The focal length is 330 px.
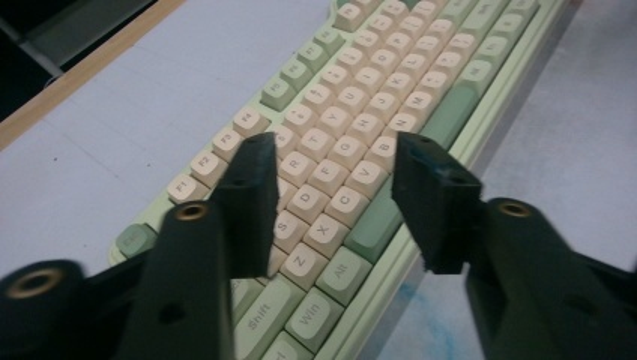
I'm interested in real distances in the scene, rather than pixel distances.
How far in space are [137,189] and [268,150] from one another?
19.3 centimetres

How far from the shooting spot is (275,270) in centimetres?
16.0

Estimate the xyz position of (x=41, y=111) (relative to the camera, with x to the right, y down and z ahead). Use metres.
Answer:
(-0.309, -0.076, 0.361)

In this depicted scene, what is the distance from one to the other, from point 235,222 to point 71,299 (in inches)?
1.38

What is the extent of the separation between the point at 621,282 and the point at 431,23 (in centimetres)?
21.0

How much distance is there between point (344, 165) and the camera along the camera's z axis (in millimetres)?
181

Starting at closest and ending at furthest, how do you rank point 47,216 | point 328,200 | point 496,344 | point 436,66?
point 496,344
point 328,200
point 436,66
point 47,216

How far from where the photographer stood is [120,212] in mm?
238

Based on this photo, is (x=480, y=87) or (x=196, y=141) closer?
(x=480, y=87)

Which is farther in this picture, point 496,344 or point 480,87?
point 480,87

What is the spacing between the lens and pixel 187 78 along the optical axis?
30.8cm

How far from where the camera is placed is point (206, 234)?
0.228 ft

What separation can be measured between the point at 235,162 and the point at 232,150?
108mm

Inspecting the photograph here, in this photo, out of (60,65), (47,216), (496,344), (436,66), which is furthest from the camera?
(60,65)

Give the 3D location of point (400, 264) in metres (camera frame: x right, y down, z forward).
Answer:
(0.039, 0.040, 0.153)

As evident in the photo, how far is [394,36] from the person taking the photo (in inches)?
8.71

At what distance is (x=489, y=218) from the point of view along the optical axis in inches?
2.95

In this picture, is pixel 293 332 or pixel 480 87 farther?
pixel 480 87

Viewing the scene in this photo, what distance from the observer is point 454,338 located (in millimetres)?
149

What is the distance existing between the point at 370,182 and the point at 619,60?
18.8 cm

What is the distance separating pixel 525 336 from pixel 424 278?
0.113 metres

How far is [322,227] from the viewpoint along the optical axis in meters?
0.160

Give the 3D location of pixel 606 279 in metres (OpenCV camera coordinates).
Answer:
(0.057, 0.020, 0.064)
